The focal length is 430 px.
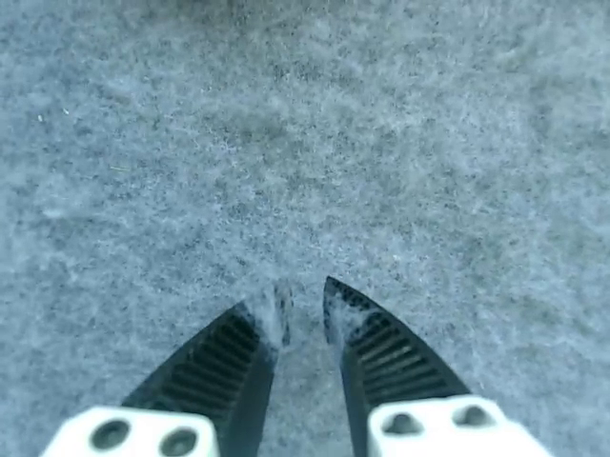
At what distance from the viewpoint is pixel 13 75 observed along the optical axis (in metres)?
0.136

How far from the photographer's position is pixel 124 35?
0.136m

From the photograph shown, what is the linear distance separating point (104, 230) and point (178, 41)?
64 mm

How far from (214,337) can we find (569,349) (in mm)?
105

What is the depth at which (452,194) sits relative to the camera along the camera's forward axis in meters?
0.133

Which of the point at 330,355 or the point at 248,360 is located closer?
the point at 248,360

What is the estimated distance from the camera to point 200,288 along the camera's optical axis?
0.132 metres

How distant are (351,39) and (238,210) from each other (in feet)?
0.210

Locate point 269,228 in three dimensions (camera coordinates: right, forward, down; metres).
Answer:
(-0.011, 0.133, 0.000)

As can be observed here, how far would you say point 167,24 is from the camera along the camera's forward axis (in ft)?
0.446

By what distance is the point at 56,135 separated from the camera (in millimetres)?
135

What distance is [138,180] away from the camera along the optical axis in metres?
0.134

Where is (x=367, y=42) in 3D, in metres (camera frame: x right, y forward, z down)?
(0.020, 0.135, -0.058)

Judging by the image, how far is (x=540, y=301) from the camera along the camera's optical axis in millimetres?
131

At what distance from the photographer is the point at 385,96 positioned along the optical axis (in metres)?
0.134

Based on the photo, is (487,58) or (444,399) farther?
(487,58)

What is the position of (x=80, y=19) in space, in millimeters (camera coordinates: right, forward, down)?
(-71, 136, -66)

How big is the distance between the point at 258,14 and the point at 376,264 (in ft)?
0.283

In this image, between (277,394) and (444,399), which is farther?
(277,394)

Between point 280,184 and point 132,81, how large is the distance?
57 millimetres

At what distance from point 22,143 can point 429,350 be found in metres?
0.134
